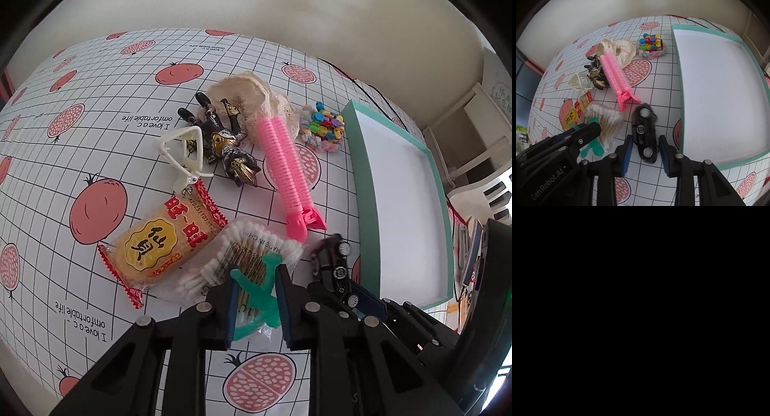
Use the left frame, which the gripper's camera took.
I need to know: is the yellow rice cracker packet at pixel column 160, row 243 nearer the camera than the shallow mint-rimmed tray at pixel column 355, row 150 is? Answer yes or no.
Yes
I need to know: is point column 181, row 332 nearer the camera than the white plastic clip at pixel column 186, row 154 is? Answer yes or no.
Yes
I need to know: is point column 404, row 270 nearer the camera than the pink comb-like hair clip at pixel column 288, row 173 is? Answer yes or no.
No
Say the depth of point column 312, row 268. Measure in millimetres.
About 170 mm
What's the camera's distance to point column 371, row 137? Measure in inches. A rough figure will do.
About 10 in
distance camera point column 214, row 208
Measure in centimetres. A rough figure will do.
About 15 cm
